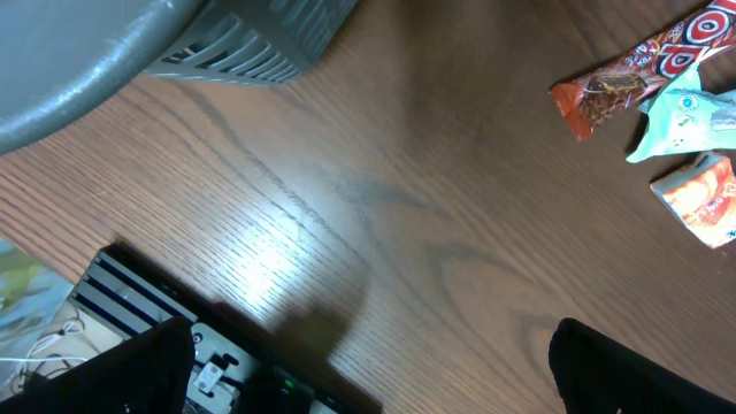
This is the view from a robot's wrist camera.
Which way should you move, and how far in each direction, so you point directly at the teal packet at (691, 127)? Correction is 246 mm to the right and 3 mm up.
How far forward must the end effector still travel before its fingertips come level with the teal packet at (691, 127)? About 211 mm, forward only.
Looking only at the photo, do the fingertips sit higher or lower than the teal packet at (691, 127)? In the photo, the fingertips appear lower than the teal packet at (691, 127).
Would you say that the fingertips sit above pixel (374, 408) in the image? Yes.
